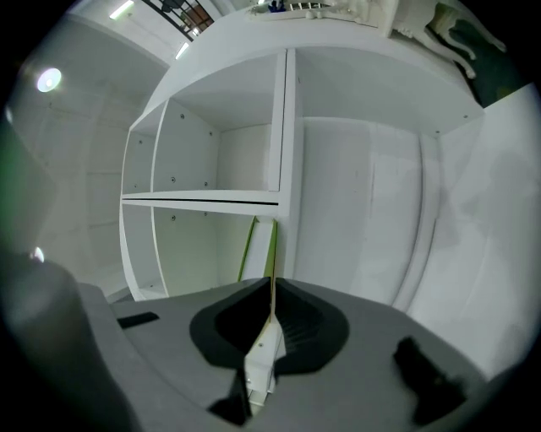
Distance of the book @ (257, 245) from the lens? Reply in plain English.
Maybe 15.0 centimetres.
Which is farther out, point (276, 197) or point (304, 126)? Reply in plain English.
Point (304, 126) is more distant.
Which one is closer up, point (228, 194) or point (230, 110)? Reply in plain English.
Point (228, 194) is closer.
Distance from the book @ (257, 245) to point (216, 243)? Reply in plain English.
It's about 39.9 centimetres.
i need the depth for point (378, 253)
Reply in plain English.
Around 34.0 centimetres.
